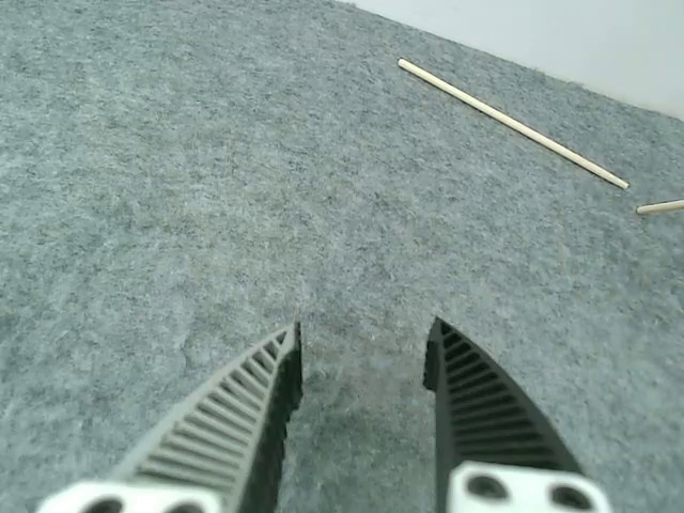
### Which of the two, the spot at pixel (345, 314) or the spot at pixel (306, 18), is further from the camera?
spot at pixel (306, 18)

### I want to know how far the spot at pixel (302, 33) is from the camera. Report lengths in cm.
35.8

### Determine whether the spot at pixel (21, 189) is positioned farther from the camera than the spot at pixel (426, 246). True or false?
false

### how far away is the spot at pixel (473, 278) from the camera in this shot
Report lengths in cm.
26.4

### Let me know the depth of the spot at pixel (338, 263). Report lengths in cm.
24.2

